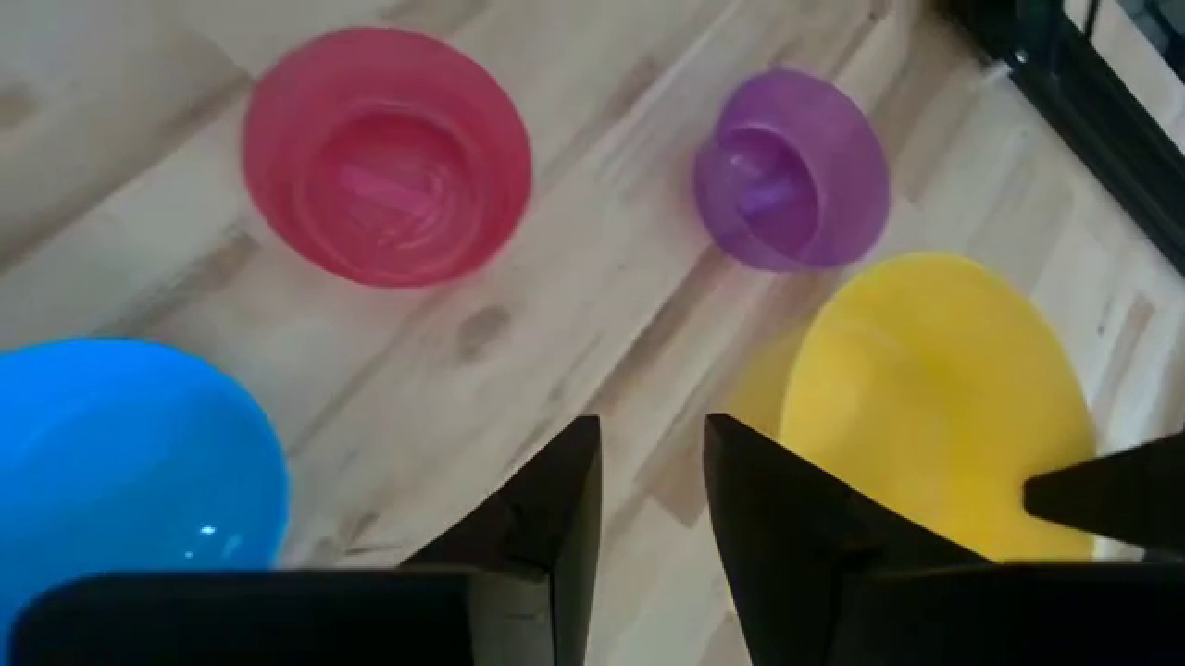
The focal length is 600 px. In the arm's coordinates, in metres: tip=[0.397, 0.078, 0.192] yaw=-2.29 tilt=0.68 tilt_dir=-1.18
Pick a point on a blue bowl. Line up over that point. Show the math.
Blue bowl: at (145, 478)
Where the gripper would land: (487, 467)
Error right in the image ≈ -0.139 m
Error up in the image ≈ -0.006 m
Image right, in the arm's axes = (cos(yaw), sin(yaw)) = (cos(-2.29), sin(-2.29)) = (-0.659, -0.752)
Image up, in the arm's axes = (-sin(yaw), cos(yaw)) = (0.752, -0.659)
Move = error right · image right + error up · image up = -0.139 · (-0.659, -0.752) + (-0.006) · (0.752, -0.659) = (0.087, 0.108) m
New position = tip + move = (0.397, 0.078) + (0.087, 0.108) = (0.484, 0.186) m
Distance to move = √(0.087² + 0.108²) = 0.139 m
Lined up before the move (within 0.02 m)? 0.139 ≥ 0.02, so no
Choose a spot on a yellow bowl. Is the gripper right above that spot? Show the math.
Yellow bowl: at (935, 413)
Where the gripper would land: (487, 467)
Error right in the image ≈ 0.129 m
Error up in the image ≈ 0.016 m
Image right, in the arm's axes = (cos(yaw), sin(yaw)) = (cos(-2.29), sin(-2.29)) = (-0.659, -0.752)
Image up, in the arm's axes = (-sin(yaw), cos(yaw)) = (0.752, -0.659)
Move = error right · image right + error up · image up = 0.129 · (-0.659, -0.752) + 0.016 · (0.752, -0.659) = (-0.073, -0.108) m
New position = tip + move = (0.397, 0.078) + (-0.073, -0.108) = (0.324, -0.030) m
Distance to move = √((-0.073)² + (-0.108)²) = 0.130 m
Lined up (within 0.02 m)? 0.130 ≥ 0.02, so no
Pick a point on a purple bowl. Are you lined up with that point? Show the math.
Purple bowl: at (791, 169)
Where the gripper would land: (487, 467)
Error right in the image ≈ 0.182 m
Error up in the image ≈ 0.190 m
Image right, in the arm's axes = (cos(yaw), sin(yaw)) = (cos(-2.29), sin(-2.29)) = (-0.659, -0.752)
Image up, in the arm's axes = (-sin(yaw), cos(yaw)) = (0.752, -0.659)
Move = error right · image right + error up · image up = 0.182 · (-0.659, -0.752) + 0.190 · (0.752, -0.659) = (0.023, -0.262) m
New position = tip + move = (0.397, 0.078) + (0.023, -0.262) = (0.420, -0.184) m
Distance to move = √(0.023² + (-0.262)²) = 0.263 m
Lined up (within 0.02 m)? 0.263 ≥ 0.02, so no
